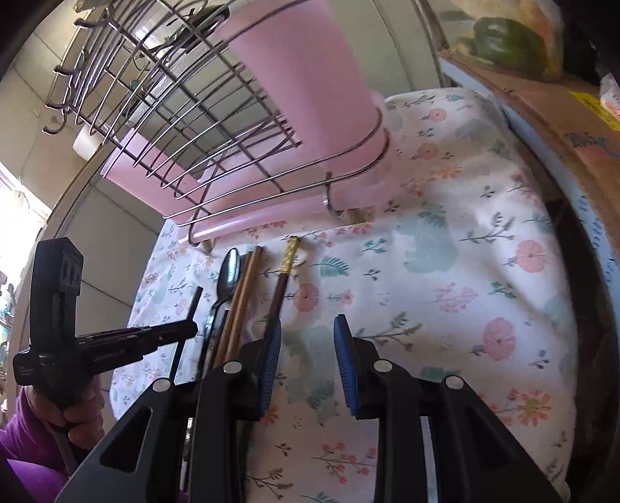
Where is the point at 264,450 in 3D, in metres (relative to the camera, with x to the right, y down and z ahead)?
(-0.031, 0.131, 0.126)

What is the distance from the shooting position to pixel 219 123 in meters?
0.128

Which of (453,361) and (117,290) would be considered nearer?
(453,361)

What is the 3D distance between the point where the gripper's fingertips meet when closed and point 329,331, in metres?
0.029

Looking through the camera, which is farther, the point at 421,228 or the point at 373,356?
the point at 421,228

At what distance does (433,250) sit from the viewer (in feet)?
0.475

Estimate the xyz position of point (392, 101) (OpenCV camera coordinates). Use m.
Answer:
(0.099, -0.192, 0.223)

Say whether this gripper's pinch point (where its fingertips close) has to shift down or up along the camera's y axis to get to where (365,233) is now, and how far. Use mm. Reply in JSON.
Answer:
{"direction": "up", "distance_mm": 59}

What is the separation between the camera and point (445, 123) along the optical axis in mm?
175

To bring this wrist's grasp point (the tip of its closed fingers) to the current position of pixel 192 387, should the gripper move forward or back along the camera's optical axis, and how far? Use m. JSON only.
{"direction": "back", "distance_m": 0.061}

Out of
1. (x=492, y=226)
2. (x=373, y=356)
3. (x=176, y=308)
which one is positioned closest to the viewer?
(x=373, y=356)

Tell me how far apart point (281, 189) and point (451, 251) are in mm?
135

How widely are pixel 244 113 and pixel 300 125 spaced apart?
89.4 cm

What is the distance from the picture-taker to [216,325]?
0.208 metres

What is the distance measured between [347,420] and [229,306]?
13.9 centimetres

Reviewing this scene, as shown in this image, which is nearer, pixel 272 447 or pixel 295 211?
pixel 272 447

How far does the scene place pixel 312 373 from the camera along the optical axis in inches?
5.65

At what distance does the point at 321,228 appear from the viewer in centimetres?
20.4

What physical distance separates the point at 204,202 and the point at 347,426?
22.4cm

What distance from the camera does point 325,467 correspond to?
0.346ft

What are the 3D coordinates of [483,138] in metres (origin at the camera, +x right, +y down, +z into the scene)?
(0.149, -0.107, 0.143)

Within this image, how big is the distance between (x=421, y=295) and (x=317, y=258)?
87mm

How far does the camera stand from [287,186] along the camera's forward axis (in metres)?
0.188

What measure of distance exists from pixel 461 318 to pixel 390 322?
44 millimetres

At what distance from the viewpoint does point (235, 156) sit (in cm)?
26.6

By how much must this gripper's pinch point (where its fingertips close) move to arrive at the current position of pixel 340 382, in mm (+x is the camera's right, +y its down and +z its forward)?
(18, 36, 2)

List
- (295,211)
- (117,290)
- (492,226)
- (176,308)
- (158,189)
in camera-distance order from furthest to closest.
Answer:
(117,290)
(176,308)
(158,189)
(295,211)
(492,226)
